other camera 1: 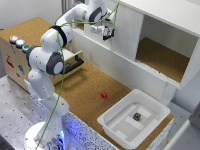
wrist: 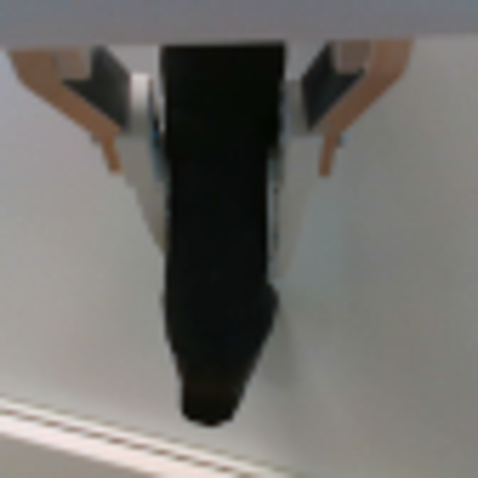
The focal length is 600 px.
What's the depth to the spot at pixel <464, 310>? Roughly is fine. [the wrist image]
23 cm
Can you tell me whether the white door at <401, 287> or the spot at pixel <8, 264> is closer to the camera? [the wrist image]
the white door at <401, 287>
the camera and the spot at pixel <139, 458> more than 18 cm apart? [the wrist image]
yep
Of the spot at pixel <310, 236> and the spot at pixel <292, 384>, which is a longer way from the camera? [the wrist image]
the spot at pixel <292, 384>
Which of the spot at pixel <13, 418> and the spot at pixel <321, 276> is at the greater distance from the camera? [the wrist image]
the spot at pixel <13, 418>
